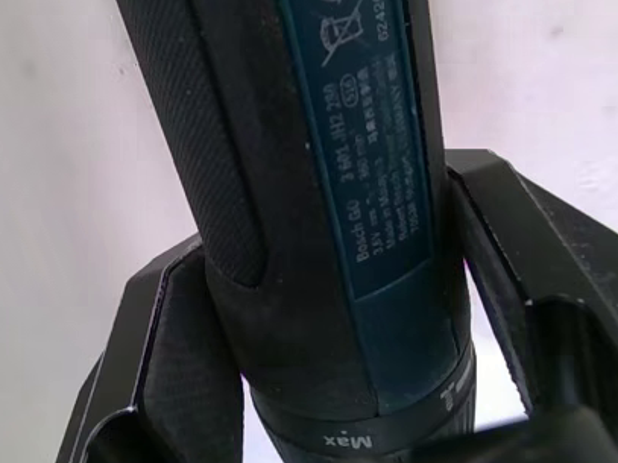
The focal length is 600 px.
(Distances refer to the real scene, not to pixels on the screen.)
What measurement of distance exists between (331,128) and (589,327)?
0.106 ft

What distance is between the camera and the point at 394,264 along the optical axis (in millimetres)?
71

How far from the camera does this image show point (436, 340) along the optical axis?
80 mm

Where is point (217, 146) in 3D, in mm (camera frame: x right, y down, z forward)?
(-10, -9, 62)

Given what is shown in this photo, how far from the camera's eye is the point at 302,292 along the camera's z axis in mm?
70

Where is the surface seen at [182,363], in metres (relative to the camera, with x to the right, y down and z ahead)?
(-0.015, 0.016, 0.073)

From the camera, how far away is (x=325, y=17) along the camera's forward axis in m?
0.057

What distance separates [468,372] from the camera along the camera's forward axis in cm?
9.1

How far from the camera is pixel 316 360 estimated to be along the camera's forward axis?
76mm

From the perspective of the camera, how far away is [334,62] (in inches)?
2.31

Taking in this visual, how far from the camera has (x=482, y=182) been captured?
0.075 metres

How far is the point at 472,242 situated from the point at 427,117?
0.054ft

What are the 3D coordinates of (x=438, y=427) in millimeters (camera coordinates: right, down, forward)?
(18, 28, 88)

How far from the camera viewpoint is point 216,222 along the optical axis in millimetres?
69

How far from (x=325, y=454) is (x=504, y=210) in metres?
0.042
